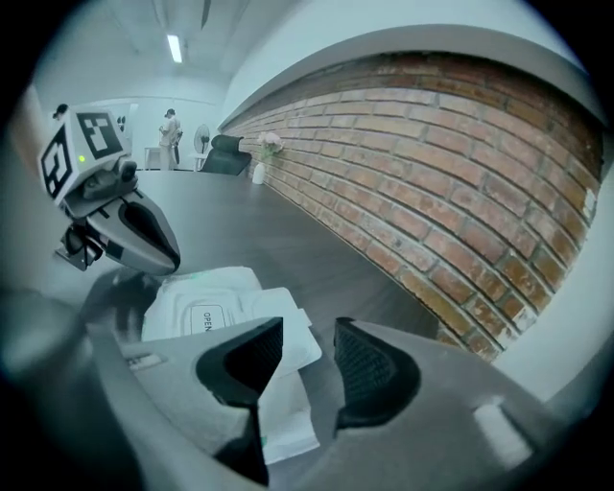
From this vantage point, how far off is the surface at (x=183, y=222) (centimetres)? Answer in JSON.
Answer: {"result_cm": 27.0}
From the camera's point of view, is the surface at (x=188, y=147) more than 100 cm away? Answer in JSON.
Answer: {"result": true}
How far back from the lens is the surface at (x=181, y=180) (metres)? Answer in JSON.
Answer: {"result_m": 0.508}
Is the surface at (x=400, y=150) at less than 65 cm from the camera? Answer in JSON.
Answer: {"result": true}
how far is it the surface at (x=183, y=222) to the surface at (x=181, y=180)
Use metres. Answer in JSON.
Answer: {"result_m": 0.454}
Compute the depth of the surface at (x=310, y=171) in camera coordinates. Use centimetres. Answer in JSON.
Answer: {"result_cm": 58.9}
